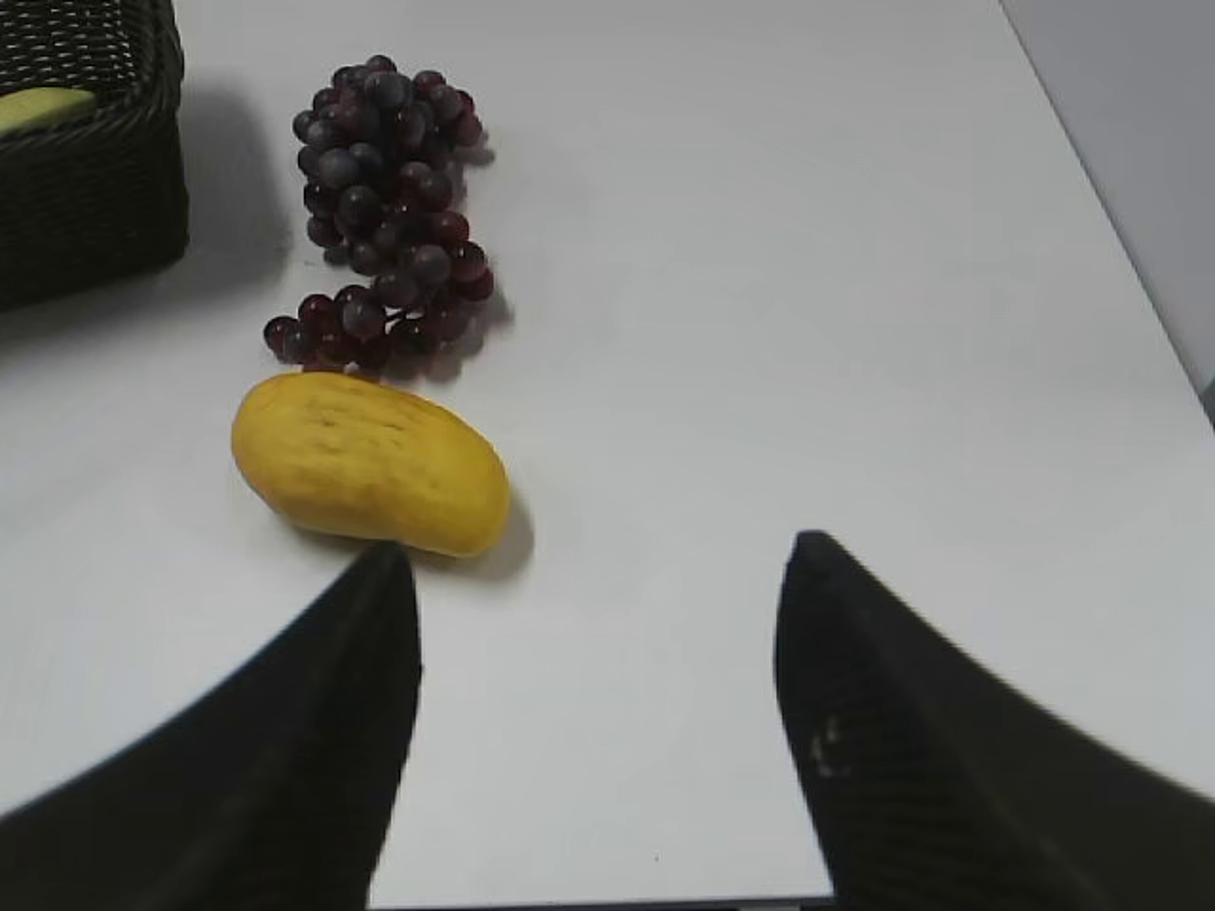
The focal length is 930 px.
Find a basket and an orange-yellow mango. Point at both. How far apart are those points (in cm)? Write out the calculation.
Basket: pixel (95, 211), depth ≈ 41.3 cm
Orange-yellow mango: pixel (367, 460), depth ≈ 33.4 cm
Gap across the image ≈ 17.5 cm
Depth gap = 41.3 - 33.4 = 7.9 cm
Distance = √(gap across the image² + depth gap²) = √(17.5² + 7.9²) = 19.2 cm
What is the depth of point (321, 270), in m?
0.463
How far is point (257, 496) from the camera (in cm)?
38.3
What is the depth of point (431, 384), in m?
0.421
